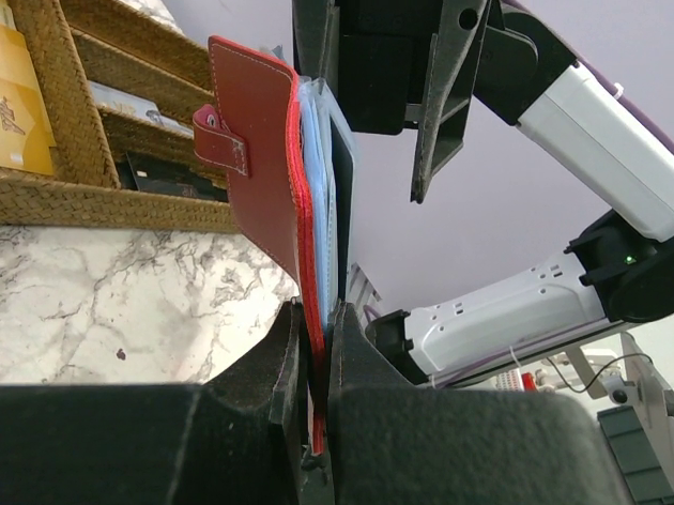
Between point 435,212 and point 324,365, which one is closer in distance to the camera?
point 324,365

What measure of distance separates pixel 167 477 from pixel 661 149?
0.40 meters

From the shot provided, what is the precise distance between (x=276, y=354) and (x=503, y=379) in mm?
1143

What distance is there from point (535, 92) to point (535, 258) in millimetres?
494

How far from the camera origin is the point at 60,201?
0.31 meters

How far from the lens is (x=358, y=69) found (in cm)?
21.7

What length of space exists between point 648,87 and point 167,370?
68.7cm

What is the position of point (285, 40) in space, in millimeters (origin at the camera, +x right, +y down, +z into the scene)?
(-83, -340, 674)

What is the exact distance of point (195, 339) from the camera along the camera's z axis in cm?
41.5

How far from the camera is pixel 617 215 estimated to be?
0.39 m

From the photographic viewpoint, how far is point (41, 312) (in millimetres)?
307

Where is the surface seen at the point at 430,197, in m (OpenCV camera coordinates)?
(0.161, -0.095, 0.721)

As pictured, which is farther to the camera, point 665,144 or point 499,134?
point 499,134

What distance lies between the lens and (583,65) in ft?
0.93

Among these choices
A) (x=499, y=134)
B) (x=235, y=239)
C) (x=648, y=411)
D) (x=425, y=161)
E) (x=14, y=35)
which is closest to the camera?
(x=425, y=161)

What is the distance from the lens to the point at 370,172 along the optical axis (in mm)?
732

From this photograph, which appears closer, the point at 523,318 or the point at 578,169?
the point at 578,169

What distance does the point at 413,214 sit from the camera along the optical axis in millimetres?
743

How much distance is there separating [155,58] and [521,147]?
1.773 feet

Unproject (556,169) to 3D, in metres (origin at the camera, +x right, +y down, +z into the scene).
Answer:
(0.344, -0.130, 0.651)

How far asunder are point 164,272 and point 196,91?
0.779 feet

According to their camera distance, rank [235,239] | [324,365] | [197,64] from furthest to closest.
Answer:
[197,64] > [235,239] > [324,365]

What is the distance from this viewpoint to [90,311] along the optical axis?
13.33 inches
